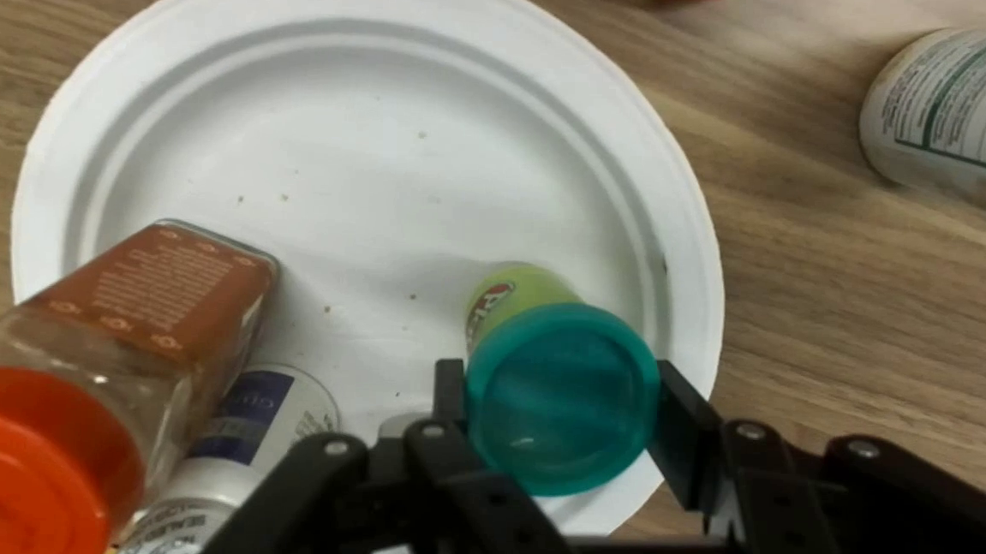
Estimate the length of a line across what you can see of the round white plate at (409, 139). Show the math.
True size ≈ 20.3 cm
Edge pixels: (13, 220), (709, 220)
Size in pixels = 709 - 13 = 696 px
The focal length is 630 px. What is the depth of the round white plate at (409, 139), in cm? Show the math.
Distance from the camera = focal length × true size / size in pixels = 630 × 20.3 / 696 = 18.4 cm
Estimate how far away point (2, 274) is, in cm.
21.8
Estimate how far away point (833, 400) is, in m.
0.217
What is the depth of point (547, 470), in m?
0.160
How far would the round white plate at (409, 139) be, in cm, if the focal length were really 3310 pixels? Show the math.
Distance from the camera = focal length × true size / size in pixels = 3310 × 20.3 / 696 = 96.5 cm
